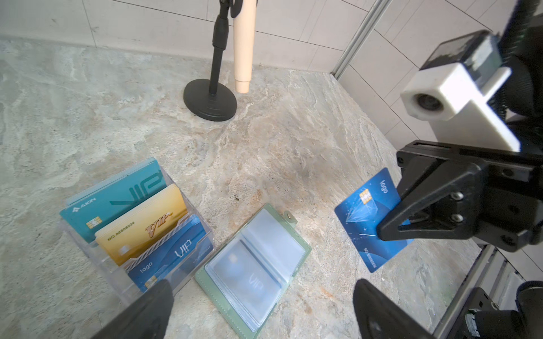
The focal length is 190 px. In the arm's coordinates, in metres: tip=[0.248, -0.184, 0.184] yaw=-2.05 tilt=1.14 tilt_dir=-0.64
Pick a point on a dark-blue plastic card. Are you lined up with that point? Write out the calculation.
Dark-blue plastic card: at (364, 217)
Going straight down, the gripper lands at: (210, 316)
Gap right in the image ~ 0.098 m
Gap up in the image ~ 0.057 m
Image right, in the arm's axes = (cos(yaw), sin(yaw)) = (cos(-2.05), sin(-2.05)) = (-0.461, -0.887)
Image up, in the arm's axes = (-sin(yaw), cos(yaw)) = (0.887, -0.461)
Move = gap right * image right + gap up * image up = 0.098 * (-0.461, -0.887) + 0.057 * (0.887, -0.461) = (0.005, -0.113) m
Target = tip + move = (0.248, -0.184) + (0.005, -0.113) = (0.253, -0.297) m
Length of the move = sqrt(0.005**2 + (-0.113)**2) = 0.113 m
Lined up (within 0.02 m)? 0.113 >= 0.02, so no
